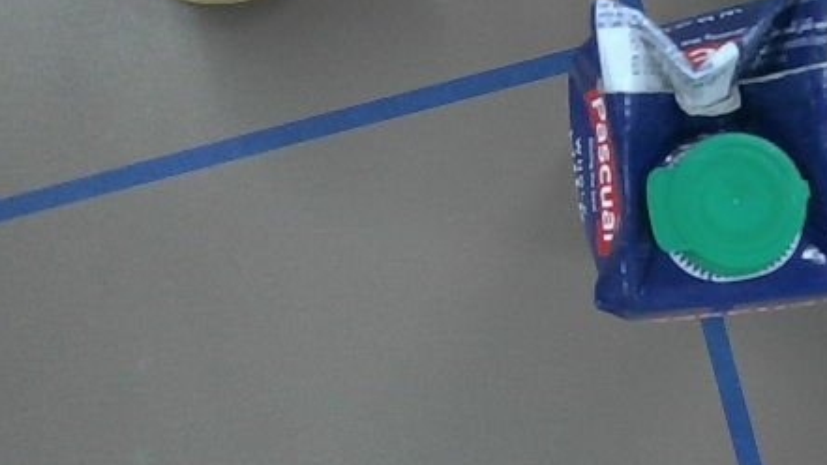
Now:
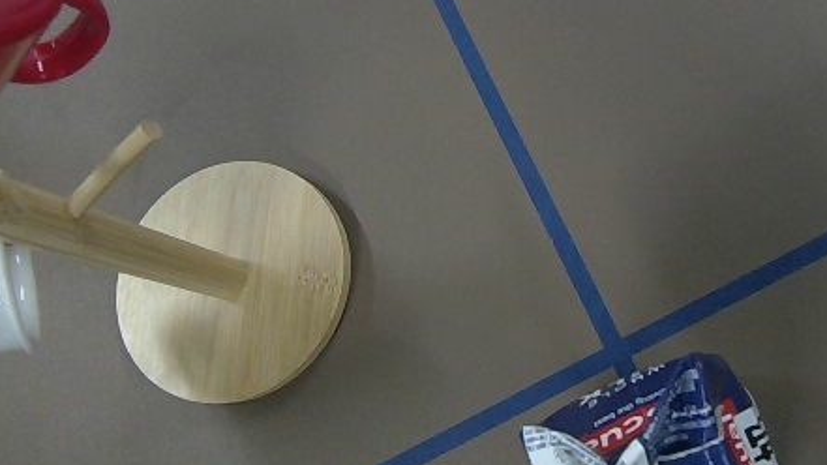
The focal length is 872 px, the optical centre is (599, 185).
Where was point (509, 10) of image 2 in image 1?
out of view
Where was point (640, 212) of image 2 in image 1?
out of view
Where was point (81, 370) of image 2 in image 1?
out of view
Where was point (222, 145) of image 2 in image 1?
out of view
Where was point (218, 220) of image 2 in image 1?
out of view
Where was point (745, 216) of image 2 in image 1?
out of view
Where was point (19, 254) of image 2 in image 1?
out of view
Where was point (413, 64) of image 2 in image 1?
out of view
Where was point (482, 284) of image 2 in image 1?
out of view
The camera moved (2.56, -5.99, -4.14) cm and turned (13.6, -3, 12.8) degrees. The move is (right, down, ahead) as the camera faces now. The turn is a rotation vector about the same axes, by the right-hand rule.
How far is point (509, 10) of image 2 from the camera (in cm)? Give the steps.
Match in image 1: out of view, so can't triangulate
Depth ~ 49.2 cm
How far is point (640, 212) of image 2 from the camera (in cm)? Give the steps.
Match in image 1: out of view, so can't triangulate
Depth ~ 45.1 cm
